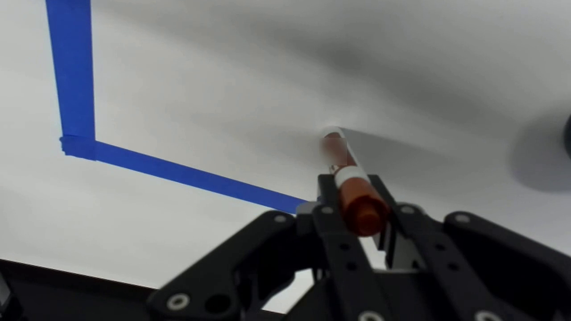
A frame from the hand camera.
- distance camera the table at pixel (x=200, y=89)
(Unit: meters)
- ~0.215 m
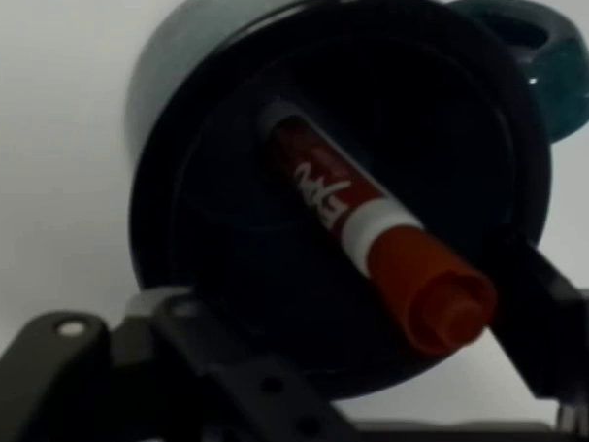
- distance camera point (x=554, y=71)
(Unit: meters)
- ~0.185 m
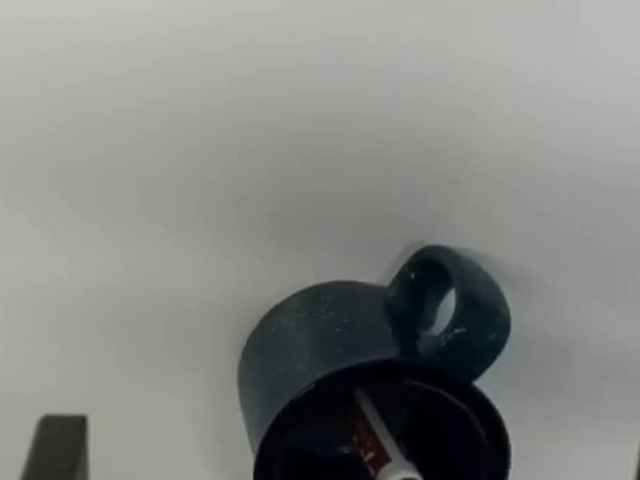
- distance camera the mug cup at pixel (x=317, y=390)
(Unit: meters)
- ~0.389 m
